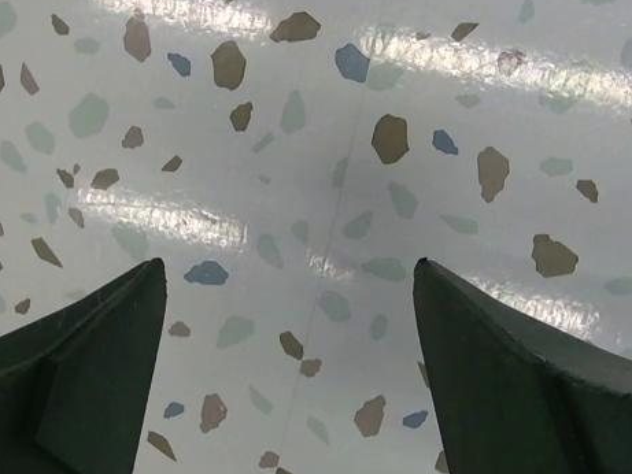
Query: Is the spot at (383,2) out past 10 cm from the camera?
Result: Yes.
Query: 50 cm: is the spot at (23,44) farther than that from the camera?
Result: No.
Query: What is the depth value of the spot at (44,452)?
Result: 7.9 cm.
Query: i need the depth for the spot at (542,287)
Result: 21.6 cm.
Query: What's the depth to the spot at (358,437)?
Result: 24.2 cm.
Query: Give the depth of the spot at (553,130) relative to the camera.
Result: 20.2 cm.
Query: What's the distance to the spot at (331,289) from the camera position?
Result: 22.8 cm.
Query: What is the Euclidean distance between the spot at (358,437) and the spot at (383,2)?
Result: 18.2 cm.
